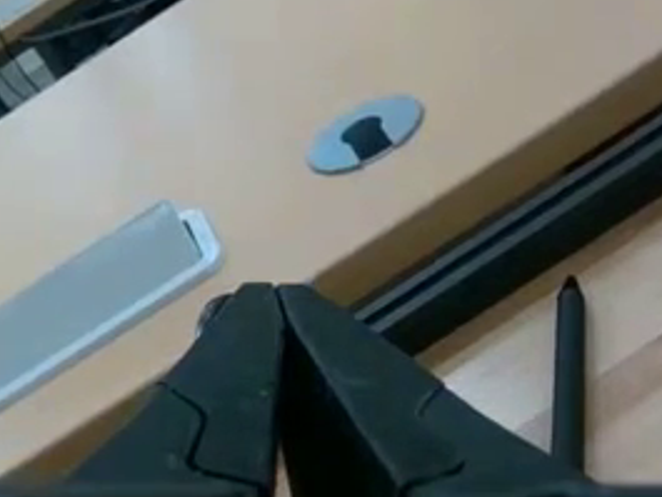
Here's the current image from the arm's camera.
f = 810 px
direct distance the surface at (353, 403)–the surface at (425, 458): 1.0 centimeters
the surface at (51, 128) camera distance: 83.4 centimeters
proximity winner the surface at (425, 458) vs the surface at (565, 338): The surface at (425, 458)
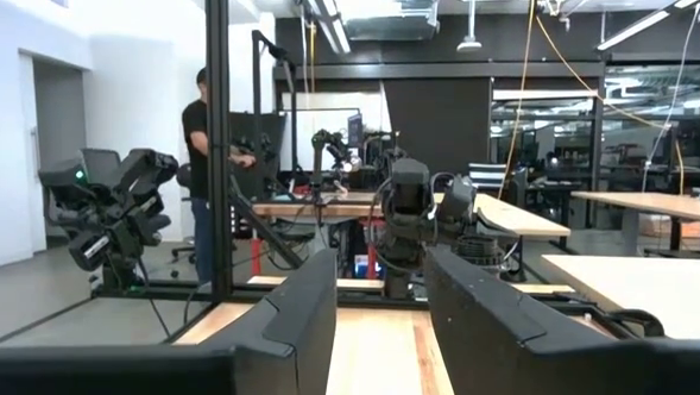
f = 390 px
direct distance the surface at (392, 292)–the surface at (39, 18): 503.0 centimeters
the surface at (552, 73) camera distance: 448.6 centimeters
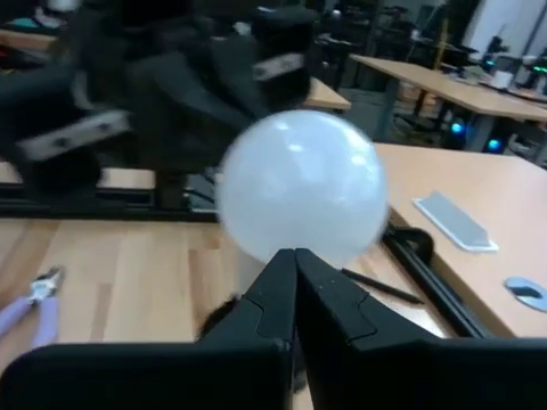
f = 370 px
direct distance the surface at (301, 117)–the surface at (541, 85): 375.8 centimeters
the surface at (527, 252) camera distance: 68.7 centimeters
